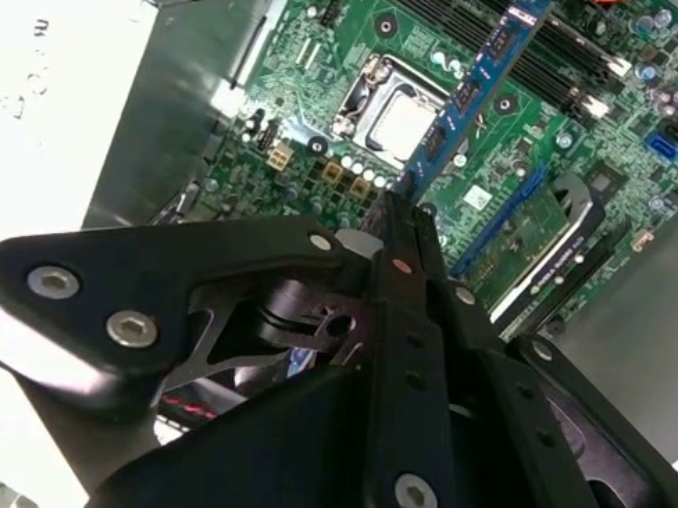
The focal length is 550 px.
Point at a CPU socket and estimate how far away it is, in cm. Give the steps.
Pixel: (391, 107)
Opposite edges: (366, 148), (414, 68)
Size in the image = sqrt((414 - 366)^2 + (148 - 68)^2) = 93 px
Physical size: about 4.9 cm
Depth = focal length * physical size / size in the image = 550 * 4.9 / 93 = 29.0 cm
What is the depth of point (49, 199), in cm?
18.9
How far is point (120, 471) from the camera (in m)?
0.061
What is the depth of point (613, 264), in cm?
33.3
